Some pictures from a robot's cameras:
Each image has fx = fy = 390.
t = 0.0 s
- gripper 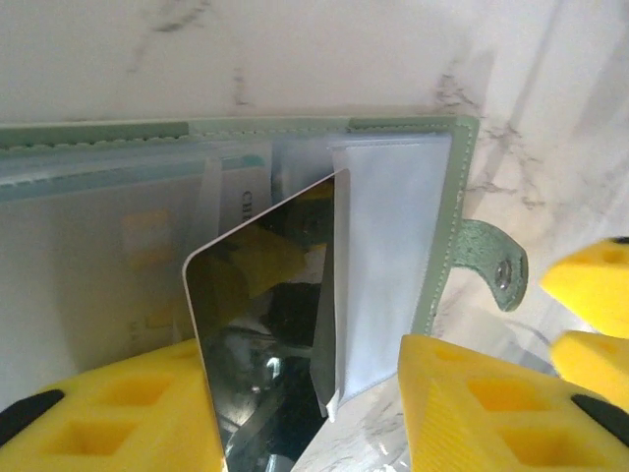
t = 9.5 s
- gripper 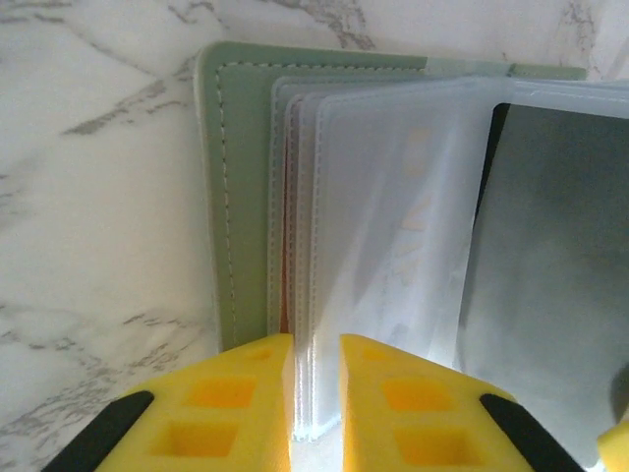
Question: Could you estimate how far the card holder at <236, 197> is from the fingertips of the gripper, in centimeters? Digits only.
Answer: 4.6

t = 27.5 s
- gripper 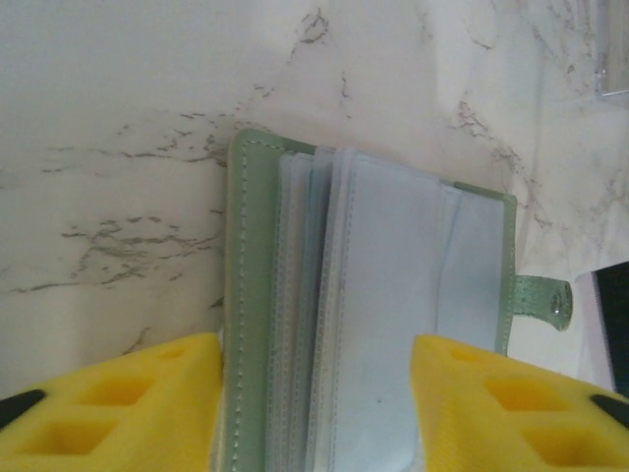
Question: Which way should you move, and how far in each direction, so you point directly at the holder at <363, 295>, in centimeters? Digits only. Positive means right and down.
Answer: (1.3, -0.4)

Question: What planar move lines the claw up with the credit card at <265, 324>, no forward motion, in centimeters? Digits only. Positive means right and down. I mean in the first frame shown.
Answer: (-1.2, -1.0)

